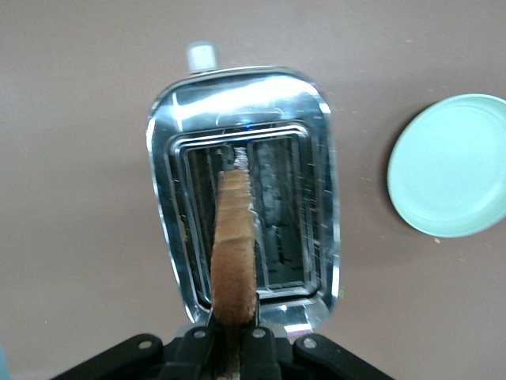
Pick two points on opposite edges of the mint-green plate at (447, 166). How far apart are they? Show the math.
Actual span ≈ 19.6 cm
Edge pixels: (446, 99), (446, 236)
Apparent span = 236 - 99 = 137 px
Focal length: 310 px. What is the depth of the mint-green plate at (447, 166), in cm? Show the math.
Depth = focal length × actual span / apparent span = 310 × 19.6 / 137 = 44.4 cm
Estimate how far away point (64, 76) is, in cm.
39.6
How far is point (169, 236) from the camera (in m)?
0.262
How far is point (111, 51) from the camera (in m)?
0.389
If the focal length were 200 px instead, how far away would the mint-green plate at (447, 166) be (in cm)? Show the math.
Depth = focal length × actual span / apparent span = 200 × 19.6 / 137 = 28.6 cm
